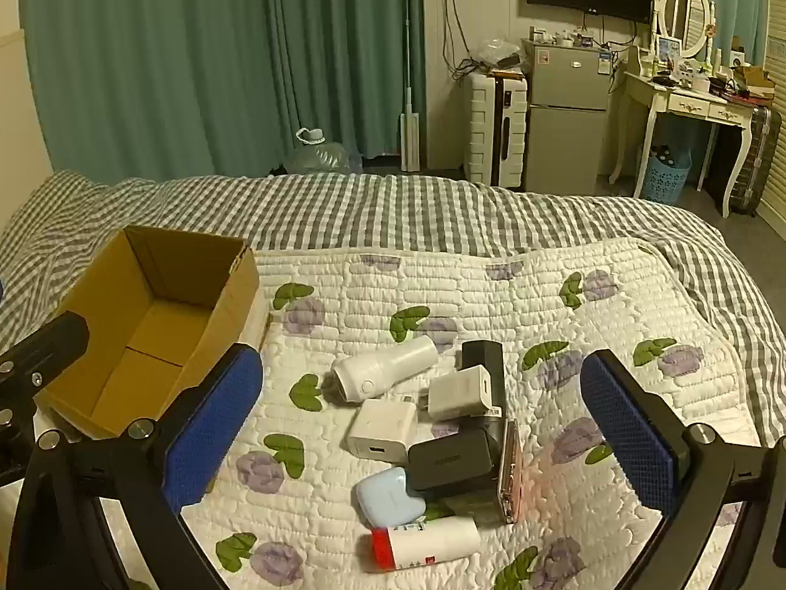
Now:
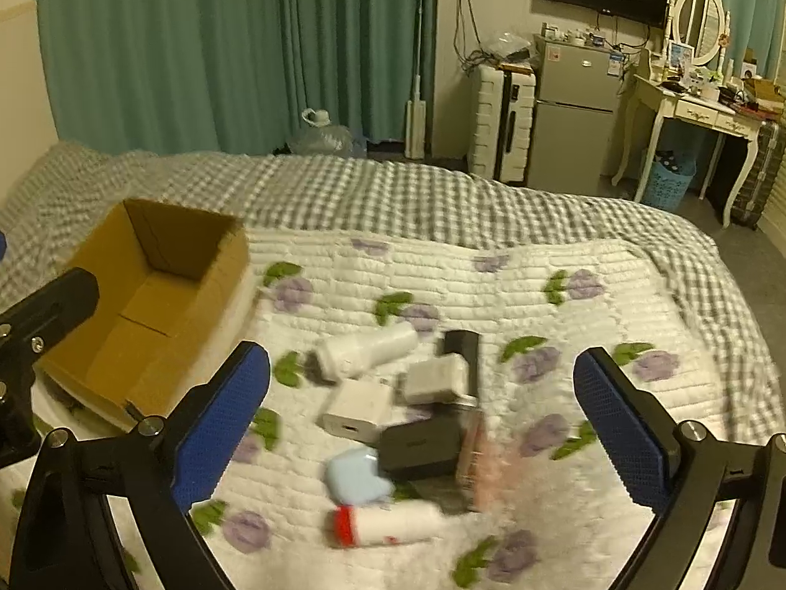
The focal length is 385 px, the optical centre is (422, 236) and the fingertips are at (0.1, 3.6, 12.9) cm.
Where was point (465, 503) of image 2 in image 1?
[503, 515]
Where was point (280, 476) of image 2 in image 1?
[307, 504]
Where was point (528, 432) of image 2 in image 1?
[558, 438]
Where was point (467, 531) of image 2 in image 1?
[504, 544]
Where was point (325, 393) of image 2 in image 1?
[347, 415]
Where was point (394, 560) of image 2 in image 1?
[434, 579]
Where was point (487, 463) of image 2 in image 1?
[520, 473]
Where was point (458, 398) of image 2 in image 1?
[486, 410]
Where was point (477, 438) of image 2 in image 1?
[511, 449]
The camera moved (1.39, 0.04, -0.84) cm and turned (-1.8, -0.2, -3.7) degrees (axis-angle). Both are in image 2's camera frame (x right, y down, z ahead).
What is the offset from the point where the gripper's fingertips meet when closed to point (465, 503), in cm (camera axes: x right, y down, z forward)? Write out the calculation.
Match in image 1: (503, 515)
Lens distortion: too large to triangulate
Depth ≈ 25.6 cm
Right of the camera ≈ 3.6 cm
Down from the camera ≈ 21.6 cm
From the fingertips = (right, down, depth) − fingertips = (3.6, 21.6, 25.6) − (0.1, 3.6, 12.9) = (3.5, 18.0, 12.7) cm
If I closed now, would that point be between the fingertips? no
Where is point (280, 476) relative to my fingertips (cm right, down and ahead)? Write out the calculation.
Match in image 1: (307, 504)
Lens distortion: too large to triangulate
Depth ≈ 25.8 cm
Right of the camera ≈ -11.8 cm
Down from the camera ≈ 19.9 cm
From the fingertips = (right, down, depth) − fingertips = (-11.8, 19.9, 25.8) − (0.1, 3.6, 12.9) = (-11.9, 16.3, 12.9) cm
If I closed now, would that point be between the fingertips? no
